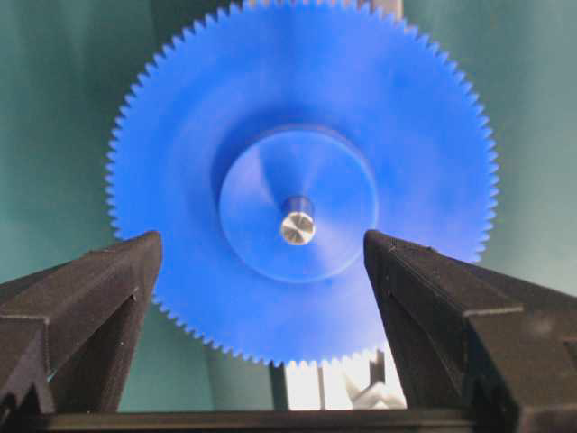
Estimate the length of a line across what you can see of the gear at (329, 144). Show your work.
Real size ≈ 15.2 cm
Endpoints: (156, 300), (437, 48)
Size in the image = √((437 - 156)² + (300 - 48)²) = 377 px
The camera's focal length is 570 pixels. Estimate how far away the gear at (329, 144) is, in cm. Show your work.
Depth = focal length · real size / size in the image = 570 · 15.2 / 377 = 23.0 cm
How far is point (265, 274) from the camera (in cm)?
23.2
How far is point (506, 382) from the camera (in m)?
0.085
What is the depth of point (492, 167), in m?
0.220
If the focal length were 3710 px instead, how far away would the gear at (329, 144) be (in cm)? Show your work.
Depth = focal length · real size / size in the image = 3710 · 15.2 / 377 = 149.6 cm
